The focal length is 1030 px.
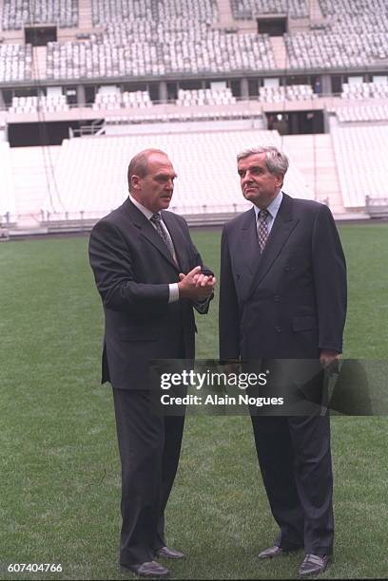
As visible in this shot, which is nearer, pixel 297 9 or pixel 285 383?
pixel 285 383

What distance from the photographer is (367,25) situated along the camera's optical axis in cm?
5891

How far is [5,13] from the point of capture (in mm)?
59812

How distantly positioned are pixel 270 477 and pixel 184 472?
1548 mm

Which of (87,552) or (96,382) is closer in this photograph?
(87,552)

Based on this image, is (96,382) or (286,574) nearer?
(286,574)

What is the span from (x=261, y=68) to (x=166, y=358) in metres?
51.2

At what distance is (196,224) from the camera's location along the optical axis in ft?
110

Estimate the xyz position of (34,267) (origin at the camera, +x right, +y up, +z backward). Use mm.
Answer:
(-3267, 478, -21125)

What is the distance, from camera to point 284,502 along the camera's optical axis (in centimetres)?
484

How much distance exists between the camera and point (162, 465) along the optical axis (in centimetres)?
490

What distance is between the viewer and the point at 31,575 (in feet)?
14.4

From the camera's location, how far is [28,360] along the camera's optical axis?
418 inches

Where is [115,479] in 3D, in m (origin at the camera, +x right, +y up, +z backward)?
(-0.47, -1.13, -6.16)

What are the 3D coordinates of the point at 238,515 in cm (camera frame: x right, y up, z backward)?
(23, -118, -538)

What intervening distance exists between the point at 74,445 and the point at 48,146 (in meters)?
39.8

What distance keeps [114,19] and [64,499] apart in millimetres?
56561

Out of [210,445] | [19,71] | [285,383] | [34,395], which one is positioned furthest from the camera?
[19,71]

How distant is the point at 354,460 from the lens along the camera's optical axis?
6.39 metres

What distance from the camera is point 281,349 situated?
462 cm

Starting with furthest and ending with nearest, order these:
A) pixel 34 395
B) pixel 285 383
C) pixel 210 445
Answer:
pixel 34 395 → pixel 210 445 → pixel 285 383

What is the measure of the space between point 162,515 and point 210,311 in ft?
32.4

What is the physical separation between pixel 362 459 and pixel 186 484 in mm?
1150
